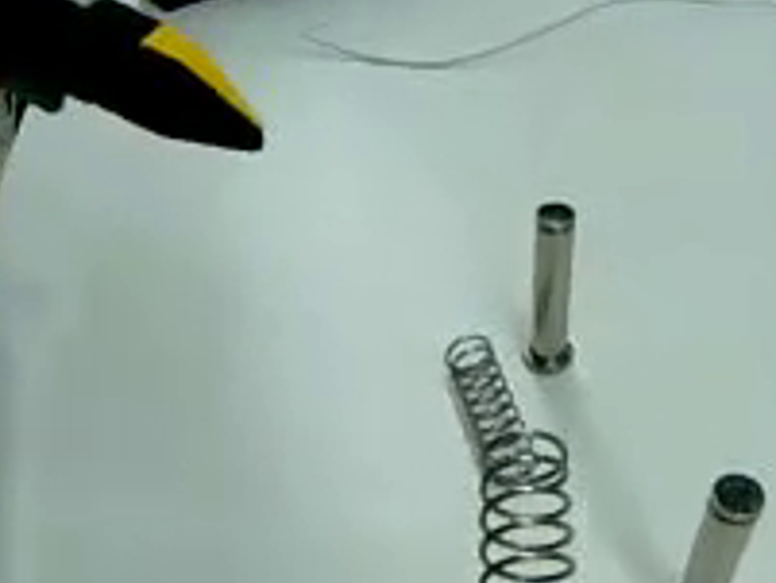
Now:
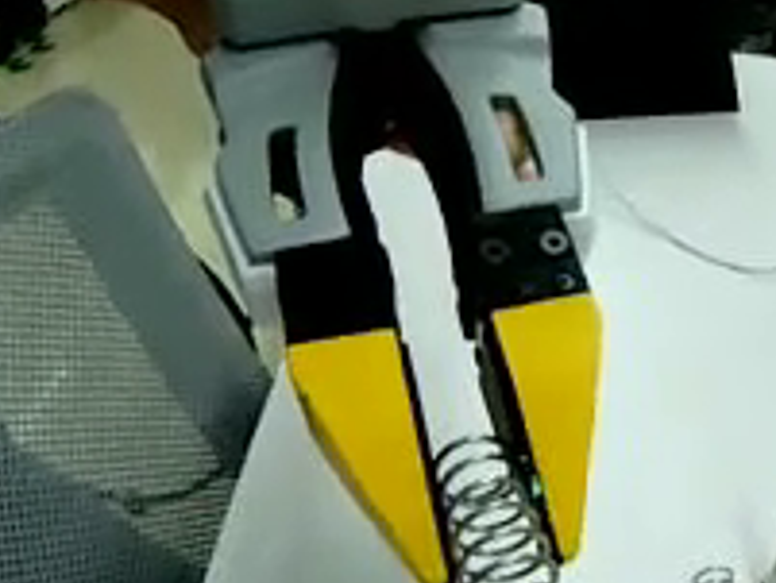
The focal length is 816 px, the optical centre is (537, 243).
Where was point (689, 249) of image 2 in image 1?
[380, 61]
